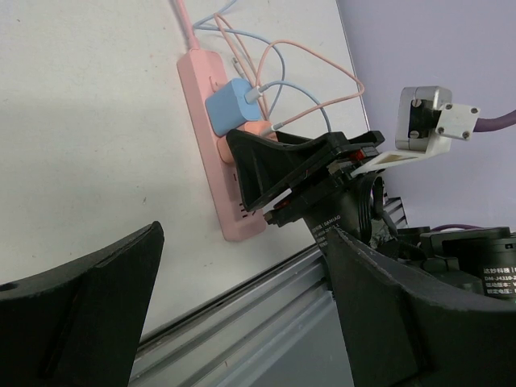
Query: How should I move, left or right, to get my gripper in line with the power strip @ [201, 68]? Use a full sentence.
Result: Relative to the end effector, the power strip @ [201, 68] falls on the left.
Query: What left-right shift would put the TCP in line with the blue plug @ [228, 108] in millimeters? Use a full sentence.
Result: Seen from the wrist camera, the blue plug @ [228, 108] is offset from the fingertips by 23 millimetres to the left.
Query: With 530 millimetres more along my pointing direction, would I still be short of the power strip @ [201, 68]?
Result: no
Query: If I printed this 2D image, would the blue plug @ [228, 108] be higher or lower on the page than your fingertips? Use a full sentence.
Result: The blue plug @ [228, 108] is higher in the 2D image.
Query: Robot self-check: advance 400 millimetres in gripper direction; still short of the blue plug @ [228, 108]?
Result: no
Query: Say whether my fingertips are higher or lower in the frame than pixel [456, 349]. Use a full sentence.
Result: The fingertips are higher in the frame.
